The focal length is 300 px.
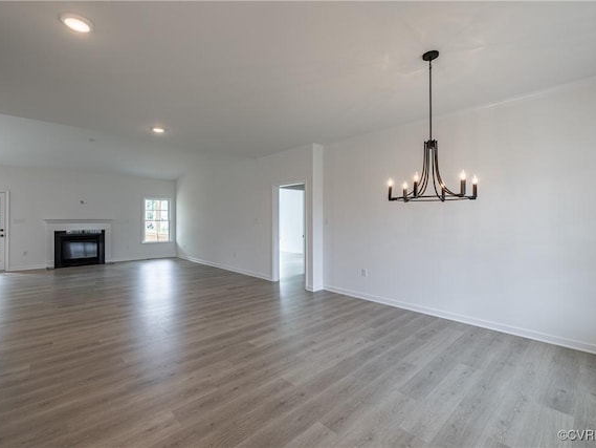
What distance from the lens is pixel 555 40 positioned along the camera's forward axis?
2.30 metres

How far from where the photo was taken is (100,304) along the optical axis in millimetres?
4386

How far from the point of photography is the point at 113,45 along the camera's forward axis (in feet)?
7.19

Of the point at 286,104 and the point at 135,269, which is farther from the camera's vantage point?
the point at 135,269

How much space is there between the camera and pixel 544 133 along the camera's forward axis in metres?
3.22

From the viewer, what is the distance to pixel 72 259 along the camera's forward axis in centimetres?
768

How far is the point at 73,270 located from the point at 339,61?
7994mm

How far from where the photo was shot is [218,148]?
549 centimetres

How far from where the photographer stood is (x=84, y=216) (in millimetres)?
8007

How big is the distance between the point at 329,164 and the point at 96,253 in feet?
23.0

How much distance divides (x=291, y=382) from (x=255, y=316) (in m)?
1.67

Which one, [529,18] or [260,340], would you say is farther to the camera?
[260,340]

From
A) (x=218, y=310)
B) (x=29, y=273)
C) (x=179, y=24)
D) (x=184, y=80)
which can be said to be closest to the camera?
(x=179, y=24)

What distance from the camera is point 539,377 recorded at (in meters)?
2.56

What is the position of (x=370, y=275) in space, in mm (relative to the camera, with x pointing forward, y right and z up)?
(4750, 1138, -813)

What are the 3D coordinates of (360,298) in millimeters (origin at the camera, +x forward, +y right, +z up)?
(4847, 1010, -1204)

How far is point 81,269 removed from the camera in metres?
7.36

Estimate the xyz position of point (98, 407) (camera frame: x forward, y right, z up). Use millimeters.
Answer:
(2021, -1390, -1278)

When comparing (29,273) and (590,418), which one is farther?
(29,273)

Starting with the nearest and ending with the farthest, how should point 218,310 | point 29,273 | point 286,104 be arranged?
1. point 286,104
2. point 218,310
3. point 29,273

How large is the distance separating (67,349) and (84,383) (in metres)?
0.82

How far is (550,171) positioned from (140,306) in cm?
538

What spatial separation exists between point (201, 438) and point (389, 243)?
3488 millimetres
